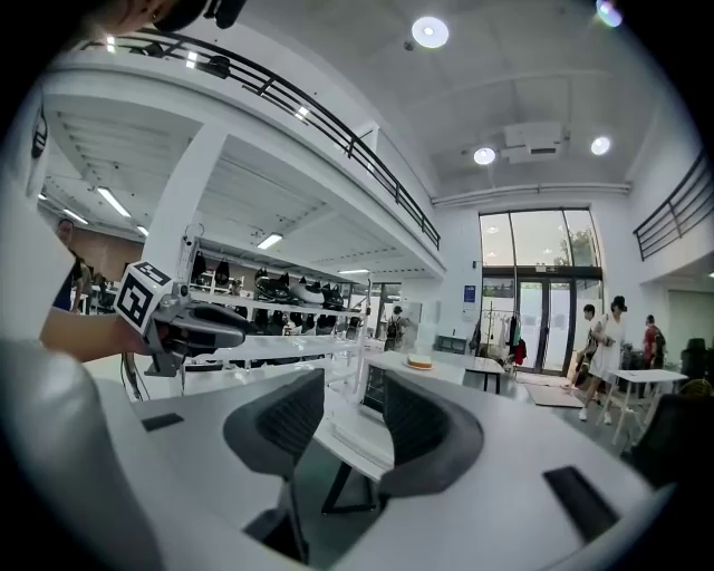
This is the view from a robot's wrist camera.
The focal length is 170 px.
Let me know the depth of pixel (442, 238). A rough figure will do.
approx. 4.6 m
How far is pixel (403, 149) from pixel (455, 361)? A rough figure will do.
approx. 4.3 m
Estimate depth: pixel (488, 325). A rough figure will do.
approx. 3.5 m
